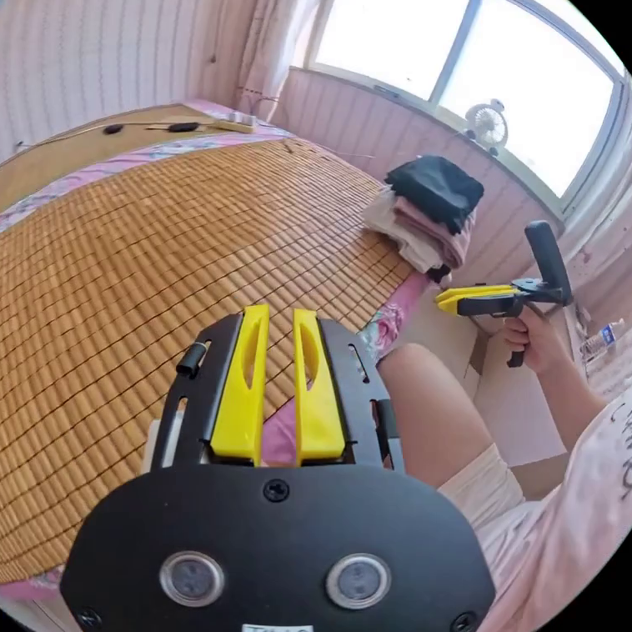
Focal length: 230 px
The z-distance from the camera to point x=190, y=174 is sixty-two centimetres.
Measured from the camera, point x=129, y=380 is twenty-eight centimetres away.
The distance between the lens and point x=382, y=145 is one hundred thirty centimetres.
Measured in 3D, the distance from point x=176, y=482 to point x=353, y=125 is one hundred eighty-eight centimetres.
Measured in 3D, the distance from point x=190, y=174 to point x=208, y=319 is fifty-seven centimetres.
